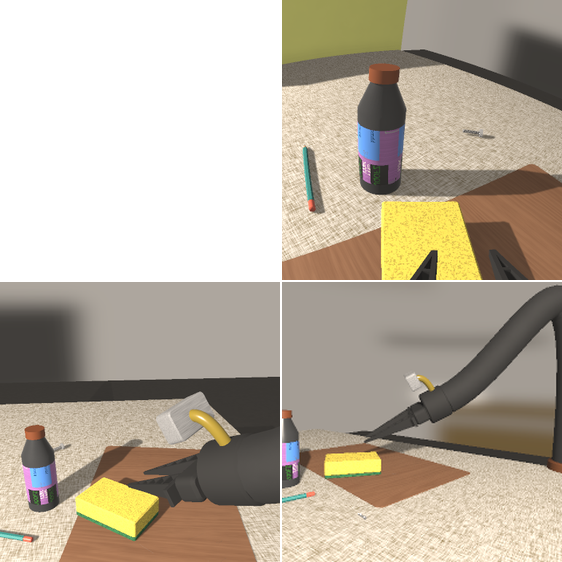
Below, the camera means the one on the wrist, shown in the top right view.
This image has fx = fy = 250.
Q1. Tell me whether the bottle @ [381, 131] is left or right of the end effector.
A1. Left

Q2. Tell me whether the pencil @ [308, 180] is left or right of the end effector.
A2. Left

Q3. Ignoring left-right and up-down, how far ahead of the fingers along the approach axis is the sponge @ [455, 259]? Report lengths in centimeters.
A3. 3cm

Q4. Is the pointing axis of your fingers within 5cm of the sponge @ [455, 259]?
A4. Yes

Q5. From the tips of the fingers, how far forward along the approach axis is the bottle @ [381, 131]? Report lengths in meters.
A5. 0.09m

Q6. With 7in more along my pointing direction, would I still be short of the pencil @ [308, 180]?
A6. No

